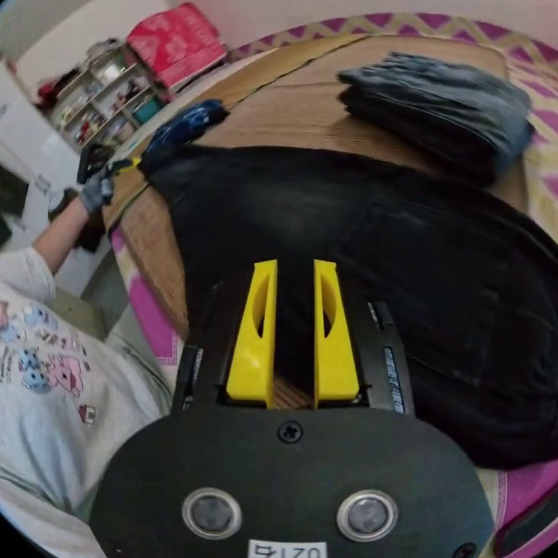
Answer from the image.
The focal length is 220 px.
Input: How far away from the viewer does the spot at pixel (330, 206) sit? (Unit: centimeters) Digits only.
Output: 29.6
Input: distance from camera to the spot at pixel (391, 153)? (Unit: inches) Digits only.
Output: 12.1
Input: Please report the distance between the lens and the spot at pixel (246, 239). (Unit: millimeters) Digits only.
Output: 337
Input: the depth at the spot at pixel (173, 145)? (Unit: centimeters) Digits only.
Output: 69.0
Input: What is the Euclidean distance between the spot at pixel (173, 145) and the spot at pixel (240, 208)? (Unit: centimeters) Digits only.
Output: 59.4
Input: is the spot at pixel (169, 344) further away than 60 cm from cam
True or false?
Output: False
